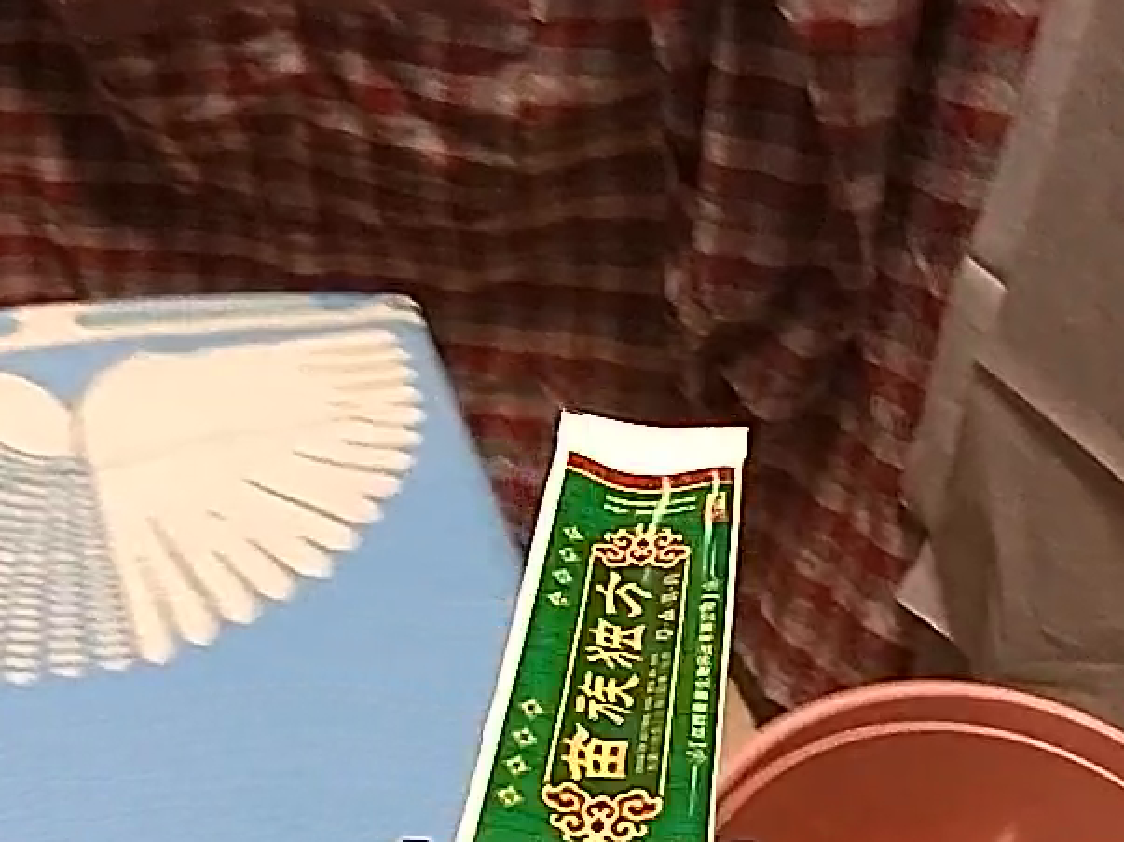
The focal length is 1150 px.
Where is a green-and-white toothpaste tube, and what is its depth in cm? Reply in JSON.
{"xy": [586, 833], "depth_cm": 12.4}
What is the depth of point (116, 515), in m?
0.360
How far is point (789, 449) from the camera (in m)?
0.658
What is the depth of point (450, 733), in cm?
30.8
